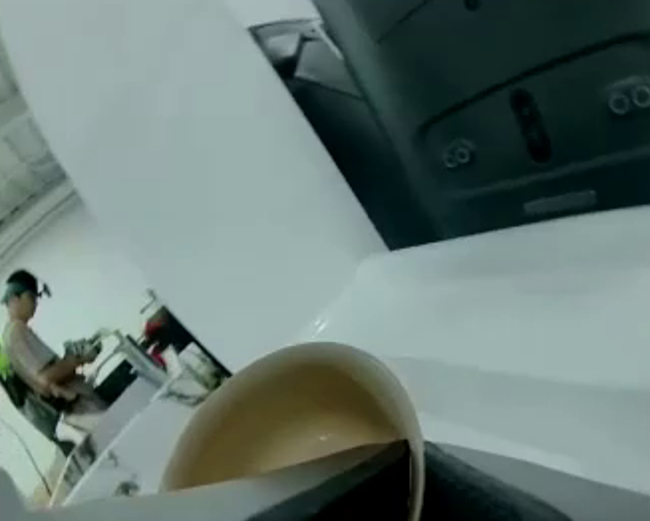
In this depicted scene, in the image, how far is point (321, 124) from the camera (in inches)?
29.21

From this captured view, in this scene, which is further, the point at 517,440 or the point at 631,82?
the point at 631,82

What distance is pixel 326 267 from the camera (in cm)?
34.9

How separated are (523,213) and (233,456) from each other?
42.3 centimetres

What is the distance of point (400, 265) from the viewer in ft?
0.99

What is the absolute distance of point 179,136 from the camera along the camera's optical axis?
0.29 meters

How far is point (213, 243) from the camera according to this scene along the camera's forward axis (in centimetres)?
29.5

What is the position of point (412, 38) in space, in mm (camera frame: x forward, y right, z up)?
(339, 94, 291)

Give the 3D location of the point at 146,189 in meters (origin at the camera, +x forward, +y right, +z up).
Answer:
(0.271, -0.164, 0.065)

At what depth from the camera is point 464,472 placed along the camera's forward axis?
0.07 m

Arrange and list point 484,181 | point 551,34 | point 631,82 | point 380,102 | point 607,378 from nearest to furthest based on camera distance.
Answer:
point 607,378 → point 631,82 → point 551,34 → point 484,181 → point 380,102

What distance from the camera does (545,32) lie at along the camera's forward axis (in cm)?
21.8

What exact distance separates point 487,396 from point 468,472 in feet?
0.27

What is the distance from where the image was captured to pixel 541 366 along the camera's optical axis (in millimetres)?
122

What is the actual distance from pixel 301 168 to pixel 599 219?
0.30m

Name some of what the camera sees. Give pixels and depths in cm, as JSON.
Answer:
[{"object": "bowl", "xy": [285, 416], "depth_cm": 14.7}]

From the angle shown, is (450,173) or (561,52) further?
(450,173)

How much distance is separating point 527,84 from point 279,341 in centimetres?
39.1
